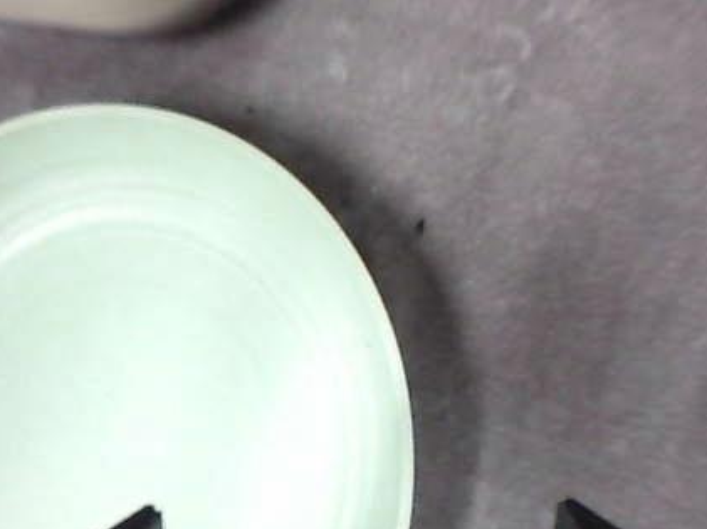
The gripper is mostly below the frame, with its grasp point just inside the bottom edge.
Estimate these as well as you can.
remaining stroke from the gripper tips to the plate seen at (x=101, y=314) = 11.8 cm.
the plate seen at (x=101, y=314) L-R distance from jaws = 7.9 cm to the left.
